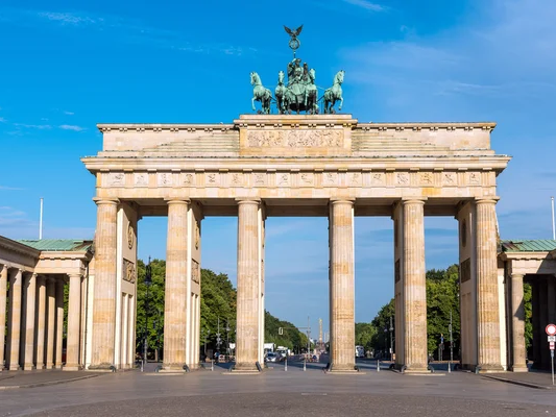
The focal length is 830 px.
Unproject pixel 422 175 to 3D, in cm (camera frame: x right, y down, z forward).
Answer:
(1033, -234, 5922)

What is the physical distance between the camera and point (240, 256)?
59.3 metres

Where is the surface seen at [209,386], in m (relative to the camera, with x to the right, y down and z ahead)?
(-3.27, 8.46, 39.68)

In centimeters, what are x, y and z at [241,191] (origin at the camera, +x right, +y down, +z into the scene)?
(-260, -123, 5945)

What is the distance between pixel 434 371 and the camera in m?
59.5

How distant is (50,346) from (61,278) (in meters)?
5.39

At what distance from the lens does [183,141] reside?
2394 inches

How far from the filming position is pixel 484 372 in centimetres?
5682

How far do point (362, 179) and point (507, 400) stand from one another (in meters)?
31.1

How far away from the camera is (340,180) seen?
59406 mm

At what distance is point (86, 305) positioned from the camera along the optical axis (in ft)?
202

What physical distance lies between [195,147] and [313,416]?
3953 cm

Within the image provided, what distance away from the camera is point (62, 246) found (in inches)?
2530

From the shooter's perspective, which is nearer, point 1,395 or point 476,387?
point 1,395

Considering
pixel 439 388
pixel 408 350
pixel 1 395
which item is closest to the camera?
pixel 1 395

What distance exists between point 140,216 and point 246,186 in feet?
36.4

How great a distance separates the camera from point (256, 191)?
5941 centimetres

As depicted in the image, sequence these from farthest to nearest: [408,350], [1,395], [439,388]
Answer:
1. [408,350]
2. [439,388]
3. [1,395]

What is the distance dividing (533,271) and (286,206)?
19.0 m

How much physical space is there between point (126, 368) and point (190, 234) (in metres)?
11.2

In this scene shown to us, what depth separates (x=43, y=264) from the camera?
6118cm

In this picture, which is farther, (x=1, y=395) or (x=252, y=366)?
(x=252, y=366)

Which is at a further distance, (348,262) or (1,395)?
(348,262)
